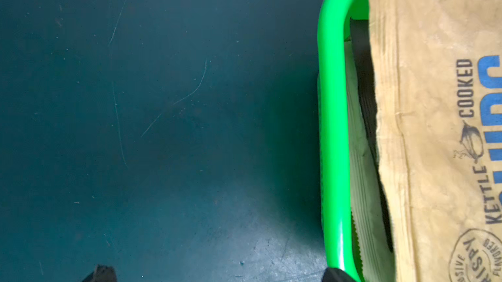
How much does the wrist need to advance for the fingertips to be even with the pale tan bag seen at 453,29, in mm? 100
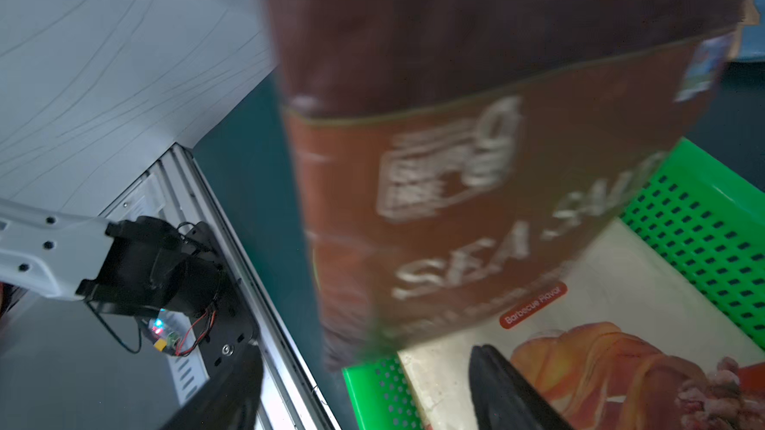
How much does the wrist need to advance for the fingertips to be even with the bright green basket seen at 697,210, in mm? 106
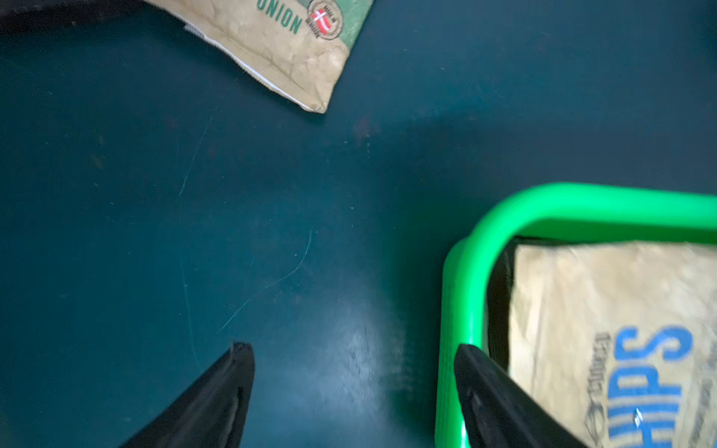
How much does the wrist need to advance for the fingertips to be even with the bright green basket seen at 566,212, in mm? 71
